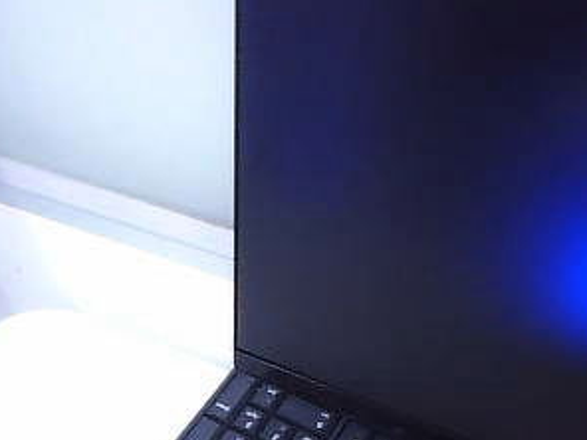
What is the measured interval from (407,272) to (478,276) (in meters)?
0.04

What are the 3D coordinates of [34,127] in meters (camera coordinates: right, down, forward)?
(-0.195, -0.069, 0.694)

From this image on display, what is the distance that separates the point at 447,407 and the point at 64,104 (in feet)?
1.20

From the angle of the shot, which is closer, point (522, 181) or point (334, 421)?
point (522, 181)

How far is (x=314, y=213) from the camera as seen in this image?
0.46m

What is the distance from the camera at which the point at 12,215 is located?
0.72 metres

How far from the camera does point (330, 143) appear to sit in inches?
17.23

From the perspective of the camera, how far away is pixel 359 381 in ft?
1.62

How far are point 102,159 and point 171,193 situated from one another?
0.06m

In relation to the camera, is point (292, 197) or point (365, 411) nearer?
point (292, 197)

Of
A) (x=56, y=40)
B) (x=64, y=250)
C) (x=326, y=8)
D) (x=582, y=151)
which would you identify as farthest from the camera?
(x=64, y=250)

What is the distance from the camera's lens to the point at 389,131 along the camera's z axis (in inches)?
16.46

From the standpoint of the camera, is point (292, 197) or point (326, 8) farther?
point (292, 197)

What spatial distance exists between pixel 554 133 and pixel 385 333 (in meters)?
0.15

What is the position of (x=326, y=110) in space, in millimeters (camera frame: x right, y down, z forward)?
(15, -51, 431)

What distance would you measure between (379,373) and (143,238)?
0.25 m

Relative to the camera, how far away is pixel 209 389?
0.64m

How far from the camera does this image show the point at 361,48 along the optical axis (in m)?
0.41

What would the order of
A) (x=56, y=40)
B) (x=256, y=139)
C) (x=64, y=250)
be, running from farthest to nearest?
(x=64, y=250) → (x=56, y=40) → (x=256, y=139)

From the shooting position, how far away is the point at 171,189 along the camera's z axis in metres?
0.65

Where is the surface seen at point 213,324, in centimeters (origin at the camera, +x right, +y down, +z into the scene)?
(-5.9, 7.7, 66.1)

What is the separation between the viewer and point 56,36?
647mm

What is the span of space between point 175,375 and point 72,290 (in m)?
0.13
